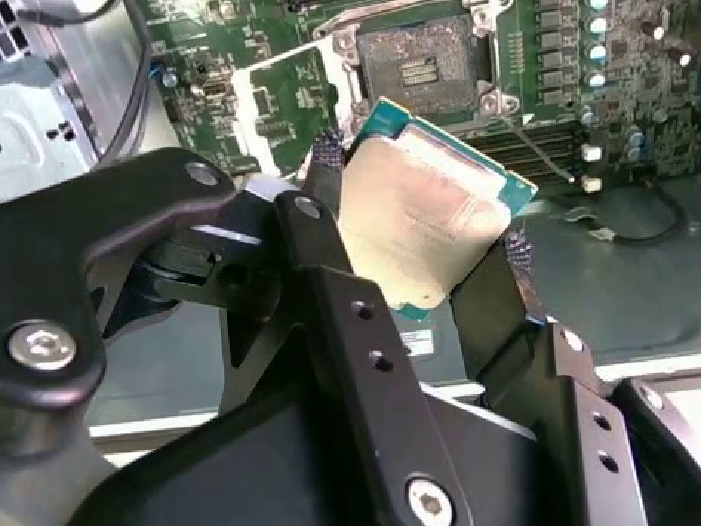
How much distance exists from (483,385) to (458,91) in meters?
0.223

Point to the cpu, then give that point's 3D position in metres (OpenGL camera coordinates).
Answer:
[421, 220], at (0.017, 0.011, -0.143)

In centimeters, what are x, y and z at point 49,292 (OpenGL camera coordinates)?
(-3.4, -0.3, -6.8)

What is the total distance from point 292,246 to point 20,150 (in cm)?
21.7

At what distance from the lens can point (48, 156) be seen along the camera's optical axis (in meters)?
0.262

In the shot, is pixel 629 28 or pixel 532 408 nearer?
pixel 532 408

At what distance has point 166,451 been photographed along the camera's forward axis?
0.063 meters

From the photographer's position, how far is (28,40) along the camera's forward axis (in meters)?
0.320

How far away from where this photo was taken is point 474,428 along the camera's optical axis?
86 mm

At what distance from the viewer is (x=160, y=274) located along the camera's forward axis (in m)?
0.100

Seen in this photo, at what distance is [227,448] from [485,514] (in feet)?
0.110

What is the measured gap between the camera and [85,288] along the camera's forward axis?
0.072 m

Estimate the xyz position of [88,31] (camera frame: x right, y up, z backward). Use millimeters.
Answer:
(-144, 128, -325)

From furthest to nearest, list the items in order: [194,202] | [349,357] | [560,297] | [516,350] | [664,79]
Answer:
[664,79] > [560,297] > [516,350] > [194,202] > [349,357]

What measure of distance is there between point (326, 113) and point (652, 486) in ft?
0.884

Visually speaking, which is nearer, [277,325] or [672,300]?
[277,325]

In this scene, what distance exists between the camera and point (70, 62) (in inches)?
13.22

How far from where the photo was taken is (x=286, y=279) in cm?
9.7
